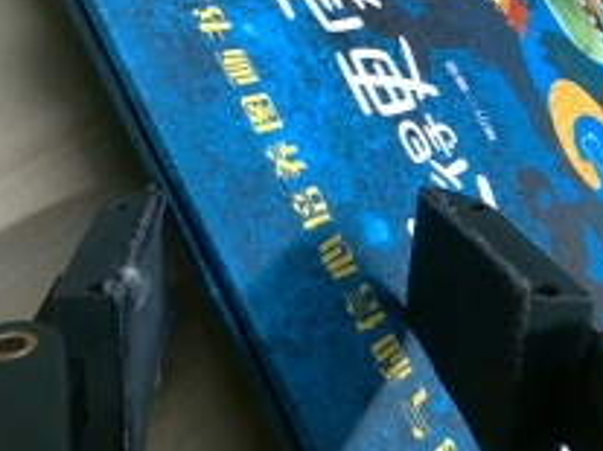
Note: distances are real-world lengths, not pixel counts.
What is the direct line distance between pixel (222, 350) and pixel (409, 432)?
49 millimeters

What's the depth to pixel (467, 301)?
87 millimeters

What's the depth to pixel (94, 379)?
70 millimeters

Looking at this photo, is pixel (409, 432) farther from the camera than pixel (222, 350)?
nope

What's the camera's distance to pixel (353, 411)?
92 millimeters

i need the depth for pixel (123, 338)
69 millimeters

Along the viewing direction, how far away is pixel (33, 106)?
125 millimeters

